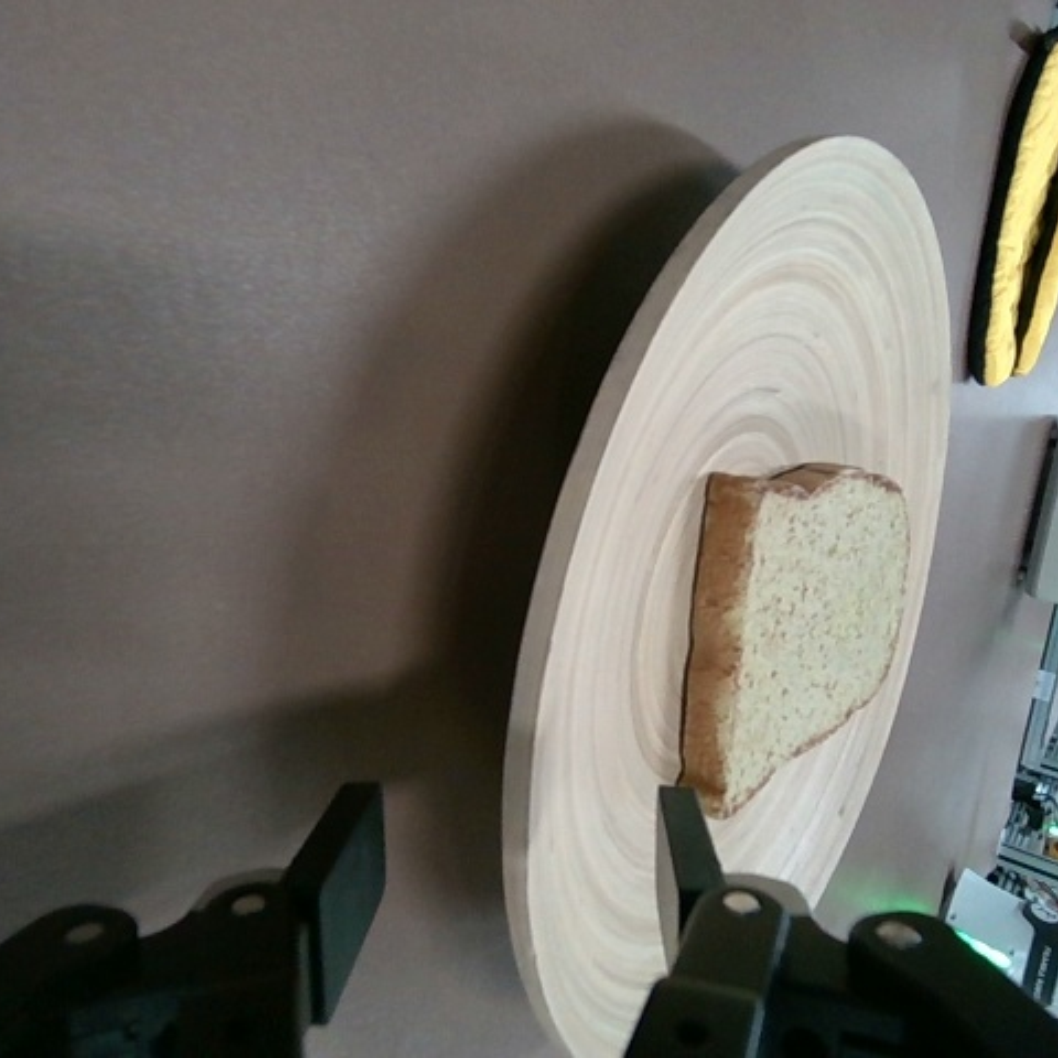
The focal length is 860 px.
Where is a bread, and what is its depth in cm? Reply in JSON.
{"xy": [801, 556], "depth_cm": 30.5}
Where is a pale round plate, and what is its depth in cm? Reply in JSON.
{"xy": [787, 342], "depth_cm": 28.7}
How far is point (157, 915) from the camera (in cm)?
15.9
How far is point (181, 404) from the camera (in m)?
0.143
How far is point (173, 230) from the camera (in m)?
0.136
